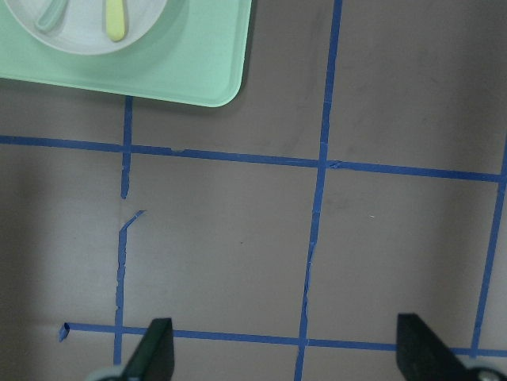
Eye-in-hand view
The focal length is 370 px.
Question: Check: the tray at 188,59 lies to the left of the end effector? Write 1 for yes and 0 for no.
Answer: 1

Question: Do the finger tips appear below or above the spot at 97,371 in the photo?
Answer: above

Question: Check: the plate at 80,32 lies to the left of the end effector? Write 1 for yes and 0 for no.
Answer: 1

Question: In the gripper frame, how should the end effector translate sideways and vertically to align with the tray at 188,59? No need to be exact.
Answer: left: 10 cm / up: 19 cm

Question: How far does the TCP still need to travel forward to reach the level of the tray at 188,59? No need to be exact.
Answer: 31 cm

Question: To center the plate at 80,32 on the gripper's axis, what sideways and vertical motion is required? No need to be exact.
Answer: left: 22 cm / up: 22 cm

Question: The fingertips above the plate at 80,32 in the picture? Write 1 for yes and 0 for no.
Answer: 0

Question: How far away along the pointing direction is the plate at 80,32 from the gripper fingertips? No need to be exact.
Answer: 30 cm

